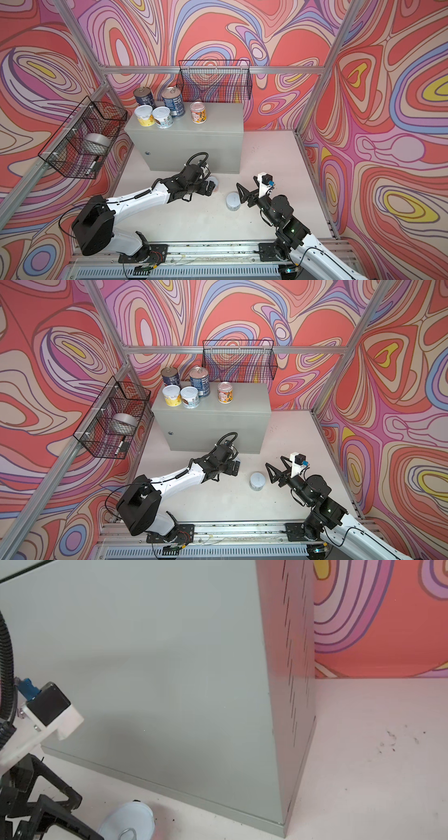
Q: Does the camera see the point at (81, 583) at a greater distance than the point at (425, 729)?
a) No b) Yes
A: a) No
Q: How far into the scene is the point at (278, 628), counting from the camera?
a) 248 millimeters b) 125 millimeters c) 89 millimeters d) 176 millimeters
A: a) 248 millimeters
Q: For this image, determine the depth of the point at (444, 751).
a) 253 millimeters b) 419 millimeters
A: b) 419 millimeters
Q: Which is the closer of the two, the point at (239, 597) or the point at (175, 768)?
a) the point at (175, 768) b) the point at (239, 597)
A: b) the point at (239, 597)
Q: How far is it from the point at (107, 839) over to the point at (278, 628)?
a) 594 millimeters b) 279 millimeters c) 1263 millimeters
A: b) 279 millimeters
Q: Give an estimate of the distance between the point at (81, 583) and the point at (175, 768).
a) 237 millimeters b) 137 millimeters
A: a) 237 millimeters
